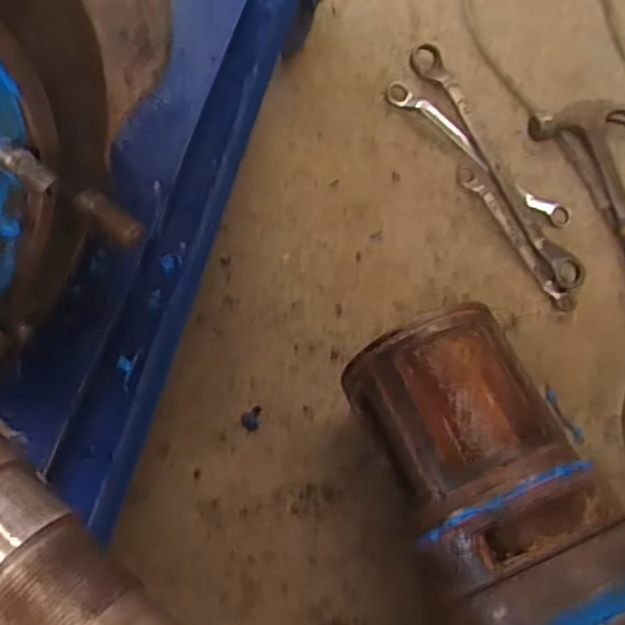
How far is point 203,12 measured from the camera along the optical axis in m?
0.523

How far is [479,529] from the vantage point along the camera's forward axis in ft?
1.572

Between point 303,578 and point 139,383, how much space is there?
0.288 metres

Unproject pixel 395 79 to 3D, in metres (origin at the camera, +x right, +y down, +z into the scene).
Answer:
(0.097, -0.272, 0.767)

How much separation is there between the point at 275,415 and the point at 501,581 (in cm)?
28.4

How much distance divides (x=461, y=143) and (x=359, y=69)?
15.1 cm

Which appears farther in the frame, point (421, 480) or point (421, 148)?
point (421, 148)

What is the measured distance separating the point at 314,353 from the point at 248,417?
9.4cm

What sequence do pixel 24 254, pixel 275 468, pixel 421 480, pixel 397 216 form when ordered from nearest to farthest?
1. pixel 24 254
2. pixel 421 480
3. pixel 275 468
4. pixel 397 216

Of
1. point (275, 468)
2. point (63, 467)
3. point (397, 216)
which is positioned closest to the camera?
point (63, 467)

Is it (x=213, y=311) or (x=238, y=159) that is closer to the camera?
(x=238, y=159)

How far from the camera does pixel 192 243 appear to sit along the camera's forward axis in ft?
1.608

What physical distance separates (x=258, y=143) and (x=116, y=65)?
449 millimetres

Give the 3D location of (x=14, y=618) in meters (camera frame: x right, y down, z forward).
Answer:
(-0.079, 0.081, 0.173)

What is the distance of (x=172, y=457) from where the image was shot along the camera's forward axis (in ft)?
2.159

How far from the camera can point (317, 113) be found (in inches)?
30.06

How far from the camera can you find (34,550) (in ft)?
0.603

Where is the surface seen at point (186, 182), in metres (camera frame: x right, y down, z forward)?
(-0.095, -0.099, 0.497)

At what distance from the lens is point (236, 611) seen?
2.060 feet

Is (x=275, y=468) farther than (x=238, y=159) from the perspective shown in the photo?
Yes

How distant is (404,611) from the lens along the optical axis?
62.3 centimetres

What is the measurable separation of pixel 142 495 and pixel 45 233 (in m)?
0.390

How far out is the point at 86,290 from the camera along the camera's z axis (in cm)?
46.3
